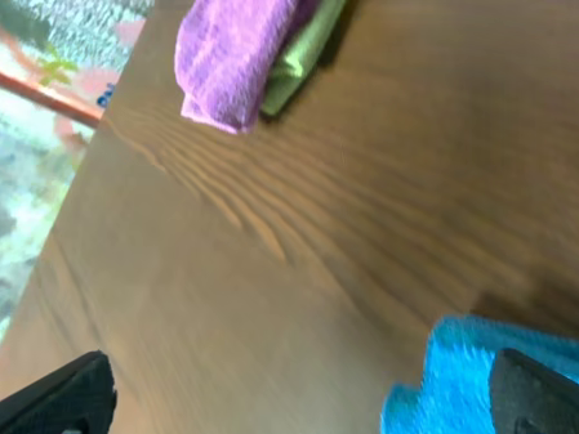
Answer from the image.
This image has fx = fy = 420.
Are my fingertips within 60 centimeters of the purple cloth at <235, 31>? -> yes
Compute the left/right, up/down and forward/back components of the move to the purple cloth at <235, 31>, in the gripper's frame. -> 48 millimeters left, 77 millimeters up, 283 millimeters forward
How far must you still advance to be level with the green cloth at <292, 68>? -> 259 millimeters
